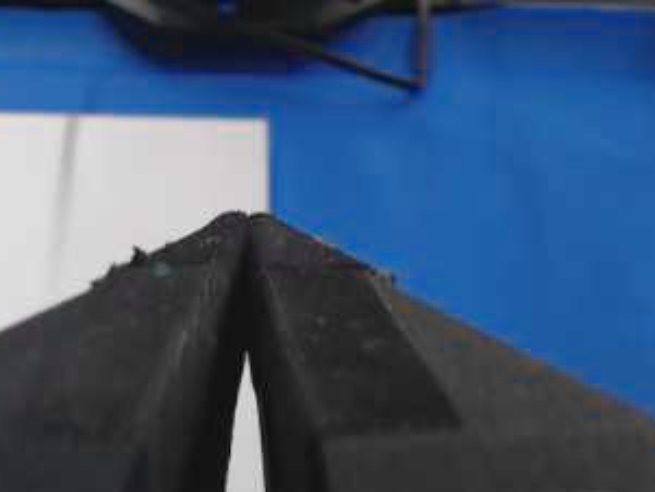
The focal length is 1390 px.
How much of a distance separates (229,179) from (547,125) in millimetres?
164

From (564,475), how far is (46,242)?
0.511 m

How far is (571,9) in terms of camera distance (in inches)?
30.31

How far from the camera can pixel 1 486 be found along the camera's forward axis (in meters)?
0.068

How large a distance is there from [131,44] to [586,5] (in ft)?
0.842

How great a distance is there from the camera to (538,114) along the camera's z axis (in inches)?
26.86

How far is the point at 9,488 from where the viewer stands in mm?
68

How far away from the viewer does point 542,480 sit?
2.79 inches

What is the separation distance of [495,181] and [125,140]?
17.0cm

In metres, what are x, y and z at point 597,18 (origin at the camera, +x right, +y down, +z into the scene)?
(0.147, -0.125, 0.767)

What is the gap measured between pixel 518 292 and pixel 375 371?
0.478 meters

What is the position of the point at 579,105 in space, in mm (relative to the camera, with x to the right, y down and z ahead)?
(124, -70, 694)

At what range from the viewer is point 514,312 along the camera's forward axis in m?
0.552

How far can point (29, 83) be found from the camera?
2.210 feet

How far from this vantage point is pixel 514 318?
548mm

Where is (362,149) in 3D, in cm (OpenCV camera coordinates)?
(1.6, -4.5, 64.5)

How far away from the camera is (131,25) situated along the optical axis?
73.2 cm

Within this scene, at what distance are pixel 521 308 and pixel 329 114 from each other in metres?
0.161
